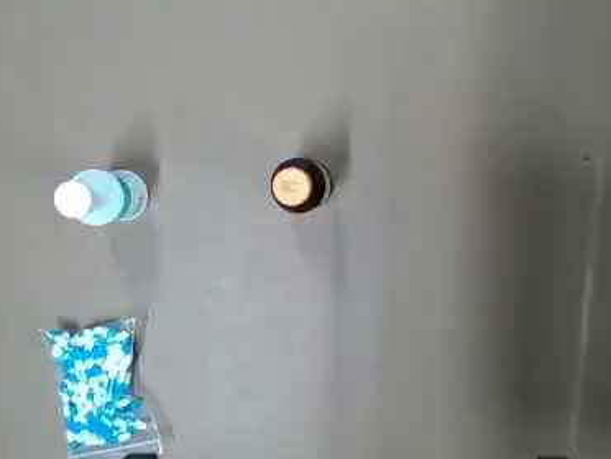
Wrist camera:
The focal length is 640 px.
### Checking: how far is the spot at [153, 173] from my camera right now? In centimeters, please. Answer in JSON.
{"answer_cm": 60.8}

### Is the spot at [105, 201] in excess of 30 cm from the lens? Answer in JSON.
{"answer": true}

### So how far away from us is the spot at [411, 410] in this picture? In centimeters, please. Answer in JSON.
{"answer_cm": 59.2}

### Find the depth of the spot at [40, 323]. In centimeters, please. Answer in JSON.
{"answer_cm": 63.4}

